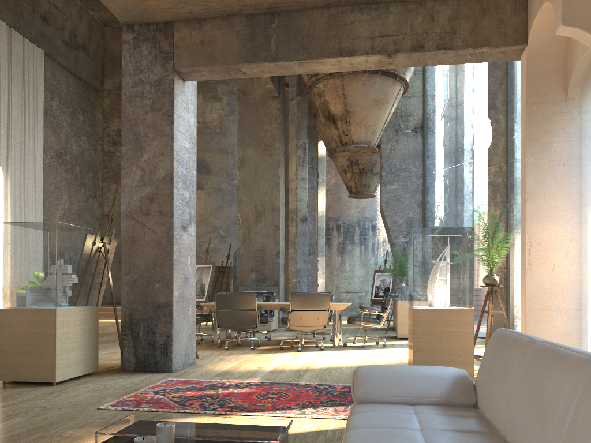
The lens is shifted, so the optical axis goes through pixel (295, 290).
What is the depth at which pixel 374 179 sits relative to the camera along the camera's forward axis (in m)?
14.2

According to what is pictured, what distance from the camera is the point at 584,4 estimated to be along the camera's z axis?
4.04 metres

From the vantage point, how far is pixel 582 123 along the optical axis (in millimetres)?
24895

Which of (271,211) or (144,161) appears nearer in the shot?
(144,161)

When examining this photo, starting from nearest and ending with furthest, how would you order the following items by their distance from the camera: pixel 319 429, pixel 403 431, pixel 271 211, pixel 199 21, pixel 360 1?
pixel 403 431, pixel 319 429, pixel 360 1, pixel 199 21, pixel 271 211

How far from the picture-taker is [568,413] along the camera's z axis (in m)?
1.37

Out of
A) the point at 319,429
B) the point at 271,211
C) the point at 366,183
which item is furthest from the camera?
the point at 366,183

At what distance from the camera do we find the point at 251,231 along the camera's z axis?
12.5 m

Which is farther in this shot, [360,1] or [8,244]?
[8,244]

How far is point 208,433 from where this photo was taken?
2.30m

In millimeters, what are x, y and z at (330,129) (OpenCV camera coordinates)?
(683, -3142, 9922)

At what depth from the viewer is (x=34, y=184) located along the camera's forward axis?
1604 centimetres

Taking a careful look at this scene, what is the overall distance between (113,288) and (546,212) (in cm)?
1835

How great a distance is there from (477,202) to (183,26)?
30.4 metres

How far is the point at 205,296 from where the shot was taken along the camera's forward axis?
10.8 m

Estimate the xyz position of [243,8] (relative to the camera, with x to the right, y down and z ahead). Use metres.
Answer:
(-0.55, -2.94, 5.30)

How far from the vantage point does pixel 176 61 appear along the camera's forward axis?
5.54 m

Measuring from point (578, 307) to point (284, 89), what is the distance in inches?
396

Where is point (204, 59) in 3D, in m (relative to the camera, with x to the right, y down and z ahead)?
(-0.98, -2.50, 5.49)

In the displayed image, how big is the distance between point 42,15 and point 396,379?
19154 millimetres

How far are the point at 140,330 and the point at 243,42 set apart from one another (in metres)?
3.30

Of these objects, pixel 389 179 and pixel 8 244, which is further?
pixel 8 244

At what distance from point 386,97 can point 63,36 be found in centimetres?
1389
